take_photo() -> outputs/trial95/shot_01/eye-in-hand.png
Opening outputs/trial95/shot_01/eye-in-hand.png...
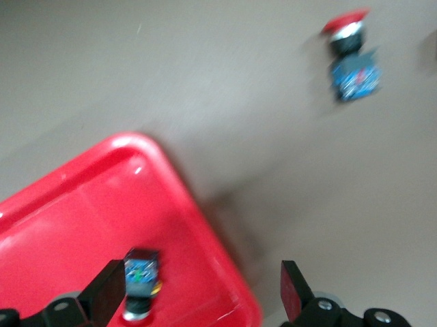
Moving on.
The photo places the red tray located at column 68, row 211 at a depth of 293 millimeters.
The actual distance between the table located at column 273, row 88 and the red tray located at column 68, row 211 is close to 264 millimeters.
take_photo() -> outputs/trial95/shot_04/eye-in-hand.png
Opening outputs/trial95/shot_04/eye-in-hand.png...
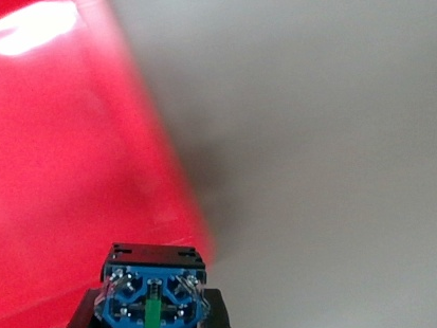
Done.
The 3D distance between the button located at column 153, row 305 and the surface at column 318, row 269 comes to 288 millimeters.
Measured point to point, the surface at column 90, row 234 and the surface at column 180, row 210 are 86 millimeters apart.
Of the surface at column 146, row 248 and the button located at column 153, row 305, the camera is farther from the surface at column 146, row 248.
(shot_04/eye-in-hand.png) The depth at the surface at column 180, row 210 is 310 millimeters.
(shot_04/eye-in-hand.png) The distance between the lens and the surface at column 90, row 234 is 337 millimeters.
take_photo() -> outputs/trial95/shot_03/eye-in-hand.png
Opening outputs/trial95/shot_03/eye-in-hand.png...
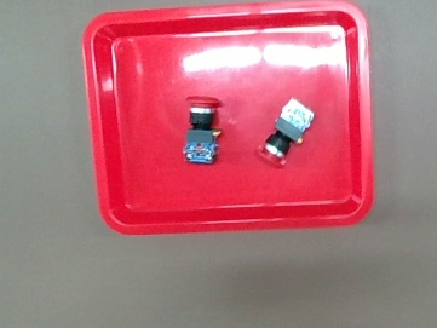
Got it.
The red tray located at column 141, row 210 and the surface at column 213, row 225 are 103 millimeters apart.
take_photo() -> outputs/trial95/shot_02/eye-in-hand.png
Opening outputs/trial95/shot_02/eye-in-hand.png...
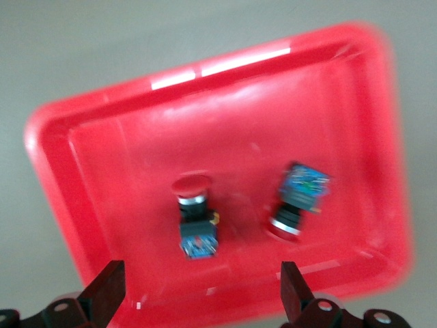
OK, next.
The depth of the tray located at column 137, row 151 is 278 millimeters.
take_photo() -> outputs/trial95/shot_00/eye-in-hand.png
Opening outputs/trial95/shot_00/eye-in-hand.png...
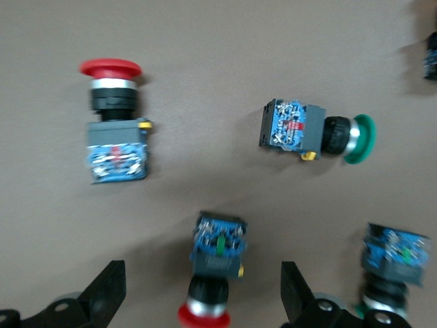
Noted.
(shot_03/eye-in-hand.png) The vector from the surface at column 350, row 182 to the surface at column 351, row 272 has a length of 120 millimeters.
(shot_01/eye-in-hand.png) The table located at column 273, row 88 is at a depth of 285 millimeters.
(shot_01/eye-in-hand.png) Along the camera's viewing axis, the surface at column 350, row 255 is 318 millimeters out.
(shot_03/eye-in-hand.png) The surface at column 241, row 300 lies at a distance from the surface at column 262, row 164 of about 185 millimeters.
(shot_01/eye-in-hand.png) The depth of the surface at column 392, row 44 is 283 millimeters.
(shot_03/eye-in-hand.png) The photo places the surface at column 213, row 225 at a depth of 583 millimeters.
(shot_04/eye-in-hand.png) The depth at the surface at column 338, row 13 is 317 millimeters.
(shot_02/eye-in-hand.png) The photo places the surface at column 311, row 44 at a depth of 227 millimeters.
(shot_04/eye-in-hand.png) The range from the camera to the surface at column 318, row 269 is 389 millimeters.
